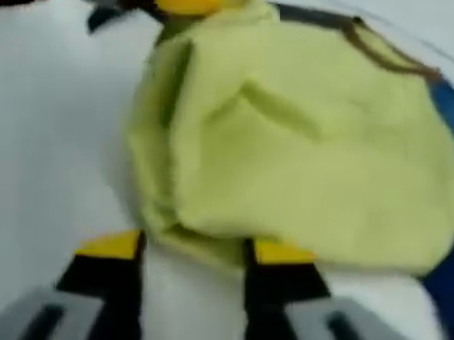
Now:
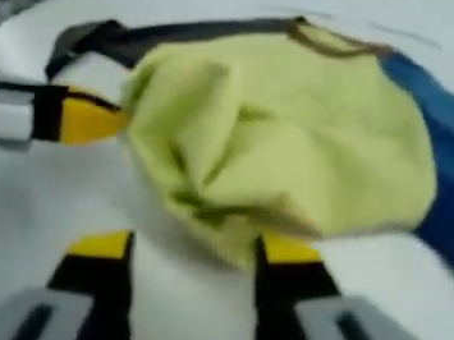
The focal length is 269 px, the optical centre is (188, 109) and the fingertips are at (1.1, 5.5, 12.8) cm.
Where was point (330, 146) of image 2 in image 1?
[360, 165]
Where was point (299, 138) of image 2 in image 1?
[330, 149]
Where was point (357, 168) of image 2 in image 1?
[381, 196]
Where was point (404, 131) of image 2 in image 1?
[437, 169]
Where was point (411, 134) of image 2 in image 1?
[442, 175]
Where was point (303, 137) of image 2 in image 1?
[335, 149]
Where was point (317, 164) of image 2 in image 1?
[341, 182]
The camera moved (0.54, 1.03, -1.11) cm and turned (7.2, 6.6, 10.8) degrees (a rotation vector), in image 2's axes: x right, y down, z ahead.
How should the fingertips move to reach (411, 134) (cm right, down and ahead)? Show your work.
Same point in image 1: (442, 175)
Lens distortion: significant, but it mostly cancels in the depth
With the camera's turn undone = (442, 175) rotated by (-7.2, -6.6, -10.8) degrees = (405, 160)
Parallax in y = 160 - 134 = 26 px
Pixels from centre = 160 - 109 = 51 px
Depth = (focal length × move down - pixels from centre × move ahead) / parallax = (269 × 1.03 - 51 × (-1.11)) / 26 = (277.07 - (-56.61)) / 26 = 333.68 / 26 = 12.8 cm
Right of the camera ≈ 14.2 cm
Down from the camera ≈ 1.6 cm
From the fingertips = (right, down, depth) - fingertips = (14.2, 1.6, 12.8) - (1.1, 5.5, 12.8) = (13.1, -3.9, 0.0) cm
Between the fingers? no
